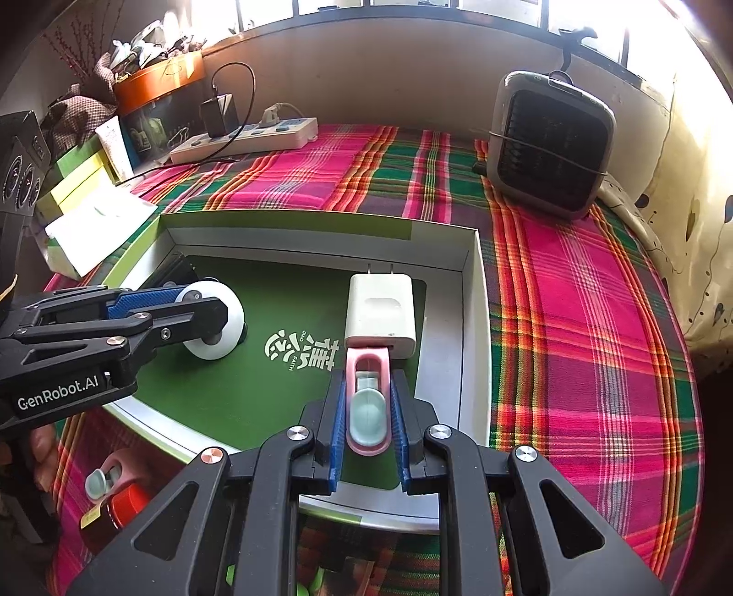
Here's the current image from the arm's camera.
**Question:** is the grey fan heater down or up from the pale green insert in the frame
**Answer:** Up

**Question:** Going by the image alone, is the white plug charger on the right or the left of the grey fan heater?
**Answer:** Left

**Question:** is the grey fan heater closer to the camera than the pale green insert or farther? one word please
**Answer:** Farther

**Question:** Based on the image, is the white plug charger less than 6 centimetres across?
**Answer:** Yes

**Question:** Judging by the image, which way, down or up, should the grey fan heater go to reach the white plug charger?
**Answer:** Down

